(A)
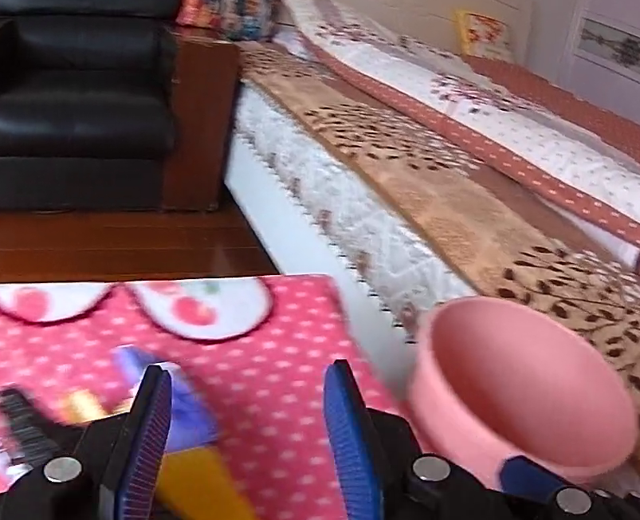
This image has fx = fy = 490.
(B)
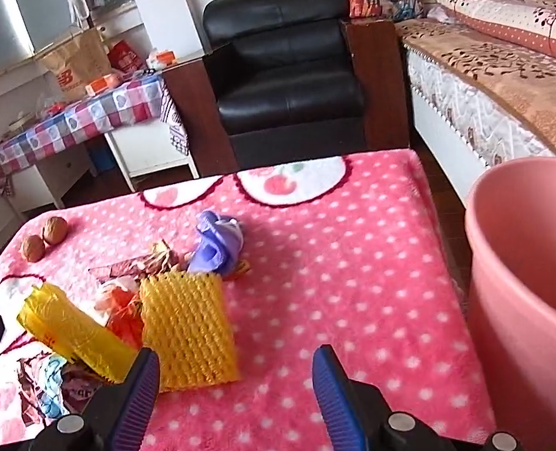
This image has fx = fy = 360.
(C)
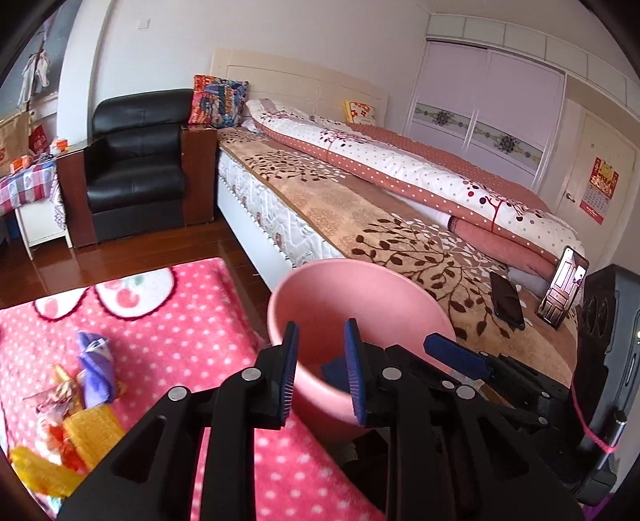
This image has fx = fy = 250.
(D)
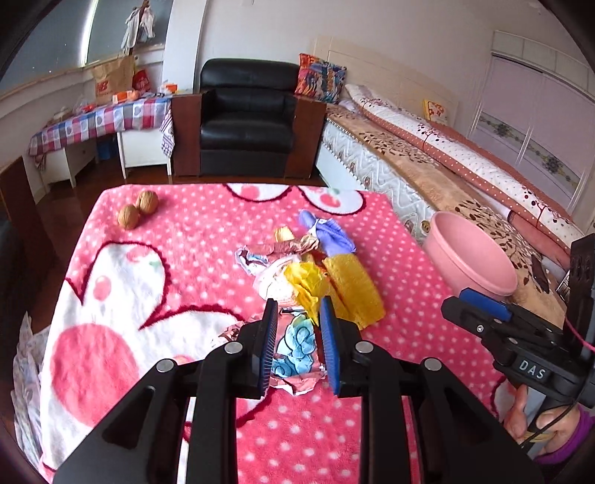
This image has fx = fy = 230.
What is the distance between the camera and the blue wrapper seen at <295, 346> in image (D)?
~156 millimetres
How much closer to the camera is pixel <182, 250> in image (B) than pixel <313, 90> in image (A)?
861 millimetres
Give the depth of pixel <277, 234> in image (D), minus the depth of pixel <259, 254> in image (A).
-1131 millimetres
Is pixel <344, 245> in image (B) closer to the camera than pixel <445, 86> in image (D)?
yes
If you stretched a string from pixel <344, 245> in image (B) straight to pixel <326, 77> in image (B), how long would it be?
~1174 millimetres
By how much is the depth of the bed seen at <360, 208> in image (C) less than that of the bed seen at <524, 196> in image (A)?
255 millimetres
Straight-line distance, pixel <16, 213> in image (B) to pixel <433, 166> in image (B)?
~2245 millimetres
